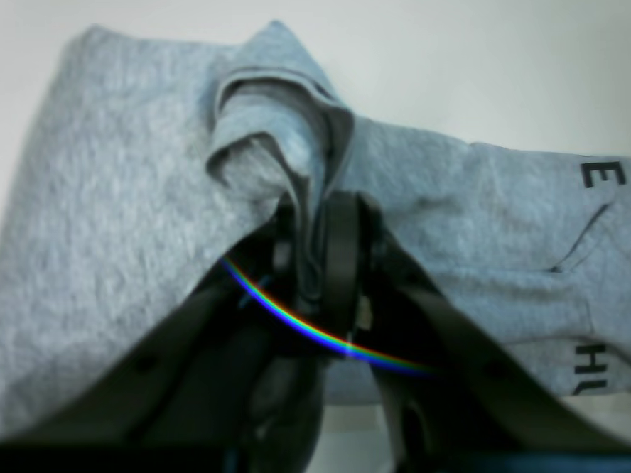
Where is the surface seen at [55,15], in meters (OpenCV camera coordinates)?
(-0.109, -0.093, 0.166)

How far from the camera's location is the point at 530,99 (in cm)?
27.6

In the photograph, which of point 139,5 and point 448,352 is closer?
point 448,352

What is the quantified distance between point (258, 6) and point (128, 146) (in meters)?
0.103

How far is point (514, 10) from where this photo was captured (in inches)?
11.13

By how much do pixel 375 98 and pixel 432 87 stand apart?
45 mm

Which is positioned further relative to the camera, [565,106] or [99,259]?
[565,106]

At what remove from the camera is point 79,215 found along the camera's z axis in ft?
0.514

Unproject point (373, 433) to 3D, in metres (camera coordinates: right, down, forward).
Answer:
(0.030, 0.102, 0.198)

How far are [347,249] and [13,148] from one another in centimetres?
14.4

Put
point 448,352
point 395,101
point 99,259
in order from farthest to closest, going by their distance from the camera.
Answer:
point 395,101 > point 99,259 > point 448,352

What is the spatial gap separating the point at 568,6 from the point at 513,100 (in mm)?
124

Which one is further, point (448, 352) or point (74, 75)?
point (74, 75)

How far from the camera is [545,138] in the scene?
0.901 feet

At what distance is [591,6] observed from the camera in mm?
323

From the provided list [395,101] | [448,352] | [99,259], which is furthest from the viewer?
[395,101]

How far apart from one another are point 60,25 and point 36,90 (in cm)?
3.1

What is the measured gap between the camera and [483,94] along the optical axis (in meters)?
0.259

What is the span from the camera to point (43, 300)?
145mm

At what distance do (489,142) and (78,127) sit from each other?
23.3cm

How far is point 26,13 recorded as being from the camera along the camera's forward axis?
6.36 inches

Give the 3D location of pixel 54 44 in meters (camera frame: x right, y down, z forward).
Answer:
(-0.109, -0.080, 0.164)

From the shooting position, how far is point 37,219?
0.154m
